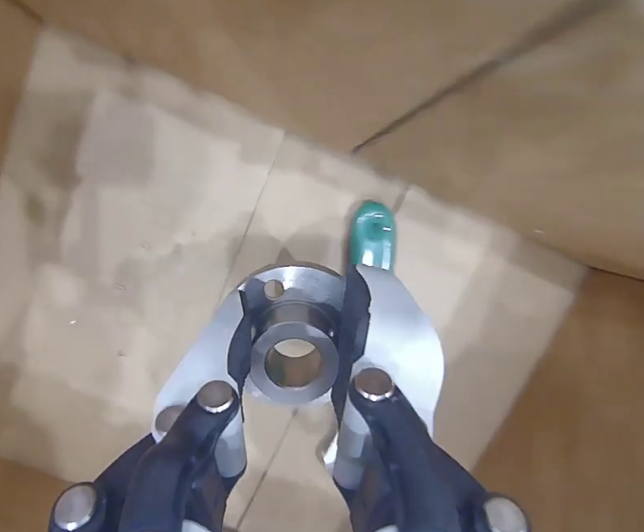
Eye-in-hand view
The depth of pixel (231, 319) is 4.4in.
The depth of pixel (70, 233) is 7.2in.
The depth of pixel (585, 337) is 7.7in.
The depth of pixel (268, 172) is 7.4in.
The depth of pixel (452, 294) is 8.0in.
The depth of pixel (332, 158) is 7.4in.
